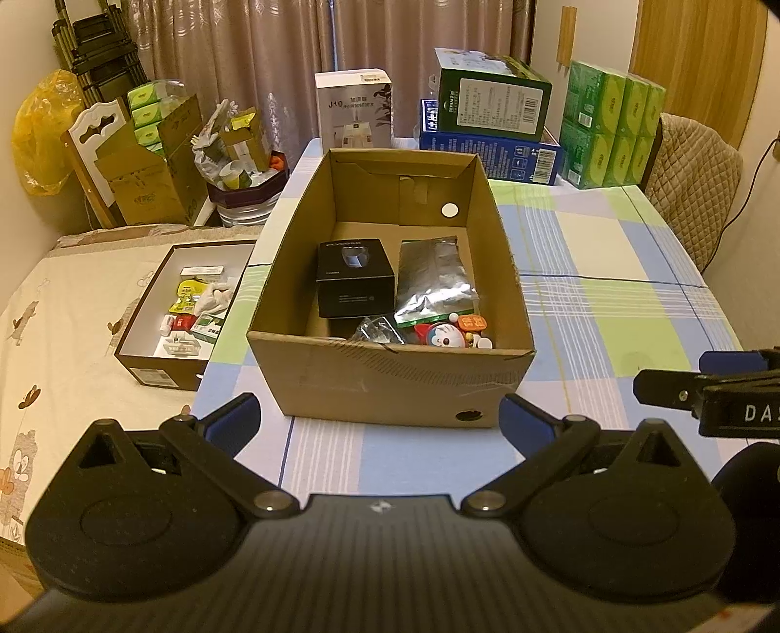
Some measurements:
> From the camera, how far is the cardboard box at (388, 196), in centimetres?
52.2cm
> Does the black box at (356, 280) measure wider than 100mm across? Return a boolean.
false
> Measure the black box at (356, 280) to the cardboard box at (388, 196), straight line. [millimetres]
216mm
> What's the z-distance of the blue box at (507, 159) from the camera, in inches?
24.6in
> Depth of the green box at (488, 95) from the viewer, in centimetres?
53.7cm
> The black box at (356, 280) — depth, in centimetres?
36.1cm
